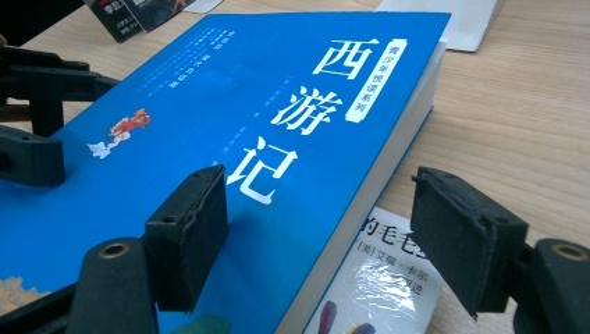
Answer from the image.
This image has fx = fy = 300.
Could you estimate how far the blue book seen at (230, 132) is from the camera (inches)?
It's about 5.2 in away.

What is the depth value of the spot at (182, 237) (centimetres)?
Looks like 6.1 cm.

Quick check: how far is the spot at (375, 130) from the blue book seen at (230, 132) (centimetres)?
I get 6.1 cm.

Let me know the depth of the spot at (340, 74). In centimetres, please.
About 13.2 cm.

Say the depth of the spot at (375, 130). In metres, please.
Close to 0.109 m.

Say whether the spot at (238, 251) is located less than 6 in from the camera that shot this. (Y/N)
Y

